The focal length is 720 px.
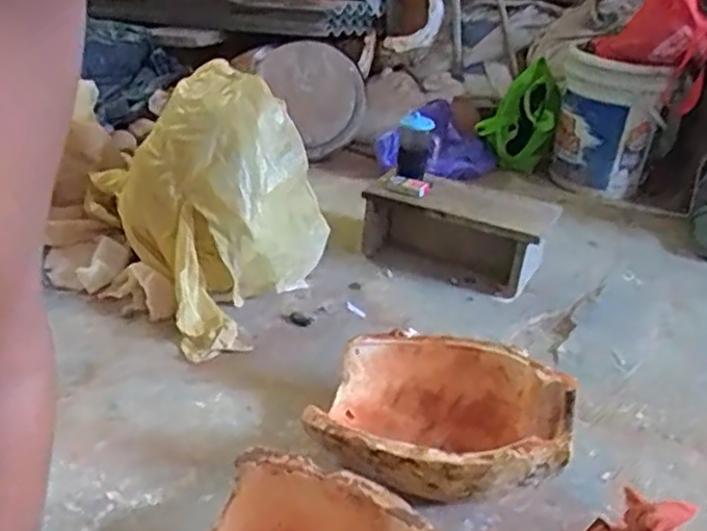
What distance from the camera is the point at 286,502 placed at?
31.50 inches

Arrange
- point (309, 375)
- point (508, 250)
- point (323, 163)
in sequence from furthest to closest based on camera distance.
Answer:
point (323, 163) > point (508, 250) > point (309, 375)

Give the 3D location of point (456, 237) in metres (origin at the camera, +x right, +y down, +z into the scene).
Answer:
(0.207, -0.055, 1.437)

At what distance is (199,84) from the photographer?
1.332 meters

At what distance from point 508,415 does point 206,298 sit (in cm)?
56.0

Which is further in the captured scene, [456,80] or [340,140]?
[456,80]

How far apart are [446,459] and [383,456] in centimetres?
7.8

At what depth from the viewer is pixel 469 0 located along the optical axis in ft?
7.717

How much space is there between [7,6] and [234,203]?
1029 mm

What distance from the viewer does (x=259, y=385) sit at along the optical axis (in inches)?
45.11

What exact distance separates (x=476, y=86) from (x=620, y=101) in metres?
0.541

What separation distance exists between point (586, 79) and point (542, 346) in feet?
2.704

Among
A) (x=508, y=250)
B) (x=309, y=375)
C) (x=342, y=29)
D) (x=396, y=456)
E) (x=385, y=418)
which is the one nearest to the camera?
(x=396, y=456)

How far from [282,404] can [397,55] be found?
1.553m

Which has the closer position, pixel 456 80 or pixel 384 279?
pixel 384 279

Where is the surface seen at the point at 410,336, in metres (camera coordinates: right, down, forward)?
(0.084, 0.106, 1.068)

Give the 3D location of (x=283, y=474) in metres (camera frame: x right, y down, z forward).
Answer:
(-0.078, 0.231, 0.795)

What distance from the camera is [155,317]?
1263mm

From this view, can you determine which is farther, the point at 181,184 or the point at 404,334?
the point at 181,184

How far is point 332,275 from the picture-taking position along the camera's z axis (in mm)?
1436

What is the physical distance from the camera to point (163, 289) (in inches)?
49.82

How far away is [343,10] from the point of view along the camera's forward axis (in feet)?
7.155

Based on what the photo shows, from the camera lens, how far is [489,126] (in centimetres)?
202.1
